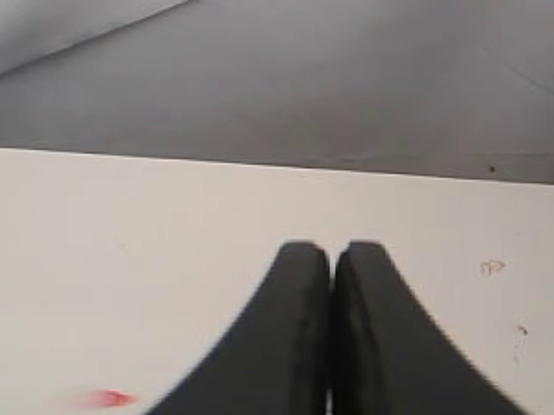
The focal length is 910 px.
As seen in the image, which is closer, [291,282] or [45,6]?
[291,282]

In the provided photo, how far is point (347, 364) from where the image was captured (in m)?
0.097

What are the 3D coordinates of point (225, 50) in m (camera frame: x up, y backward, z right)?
(0.160, -0.924, -0.053)

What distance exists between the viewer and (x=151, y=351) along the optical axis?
1.671 ft

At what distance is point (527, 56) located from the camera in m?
0.895

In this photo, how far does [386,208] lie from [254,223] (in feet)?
0.309

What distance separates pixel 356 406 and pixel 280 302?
0.049ft

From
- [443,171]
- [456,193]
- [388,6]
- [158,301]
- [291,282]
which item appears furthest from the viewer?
[443,171]

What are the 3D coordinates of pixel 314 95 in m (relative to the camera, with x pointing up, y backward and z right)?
(0.116, -0.938, 0.038)

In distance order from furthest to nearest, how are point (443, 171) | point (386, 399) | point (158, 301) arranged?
point (443, 171) → point (158, 301) → point (386, 399)

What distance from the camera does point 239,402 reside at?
7.9 centimetres

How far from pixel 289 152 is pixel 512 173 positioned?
236 millimetres

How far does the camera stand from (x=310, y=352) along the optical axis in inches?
3.51

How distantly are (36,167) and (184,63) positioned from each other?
27.3 centimetres

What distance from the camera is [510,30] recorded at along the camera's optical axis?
0.885m

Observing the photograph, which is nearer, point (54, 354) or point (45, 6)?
point (54, 354)

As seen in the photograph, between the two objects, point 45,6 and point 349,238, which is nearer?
point 349,238

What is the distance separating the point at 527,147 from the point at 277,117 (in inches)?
10.34

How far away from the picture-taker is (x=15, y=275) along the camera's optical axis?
0.574 metres

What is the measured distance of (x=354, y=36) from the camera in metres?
0.903

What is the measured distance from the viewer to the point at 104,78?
95.2cm

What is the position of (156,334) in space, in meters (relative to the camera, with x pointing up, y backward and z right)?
(-0.069, -0.522, -0.066)

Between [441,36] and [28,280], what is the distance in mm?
500
